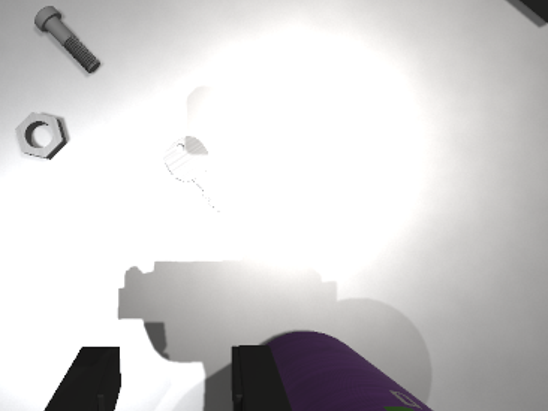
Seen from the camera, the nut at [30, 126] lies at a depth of twenty-one centimetres.
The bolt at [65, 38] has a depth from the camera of twenty-one centimetres.
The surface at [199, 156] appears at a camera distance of twenty-three centimetres.
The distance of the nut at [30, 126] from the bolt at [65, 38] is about four centimetres.
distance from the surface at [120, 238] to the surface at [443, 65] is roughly nineteen centimetres
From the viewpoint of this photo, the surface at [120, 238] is twenty-two centimetres away.
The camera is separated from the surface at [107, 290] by twenty-two centimetres.
